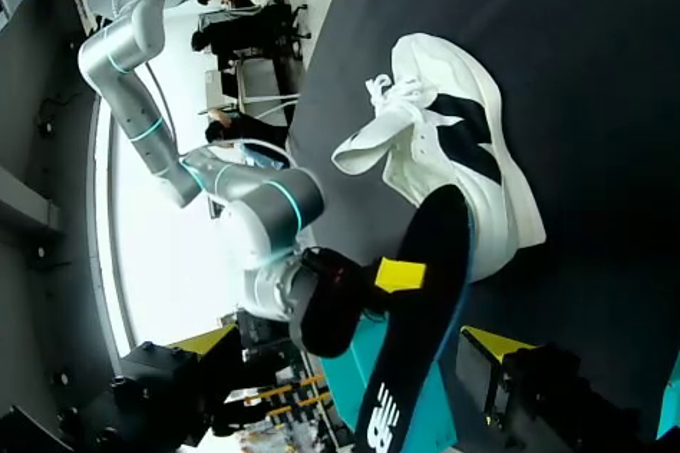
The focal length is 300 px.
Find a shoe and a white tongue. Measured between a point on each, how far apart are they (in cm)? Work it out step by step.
Shoe: pixel (436, 125), depth ≈ 26.1 cm
White tongue: pixel (367, 146), depth ≈ 24.7 cm
Offset across the image ≈ 7.0 cm
Depth offset = 26.1 - 24.7 = 1.4 cm
Straight-line distance = √(offset across the image² + depth offset²) = √(7.0² + 1.4²) = 7.1 cm
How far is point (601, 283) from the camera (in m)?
0.20
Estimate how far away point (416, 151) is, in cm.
25.4
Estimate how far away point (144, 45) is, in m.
0.40
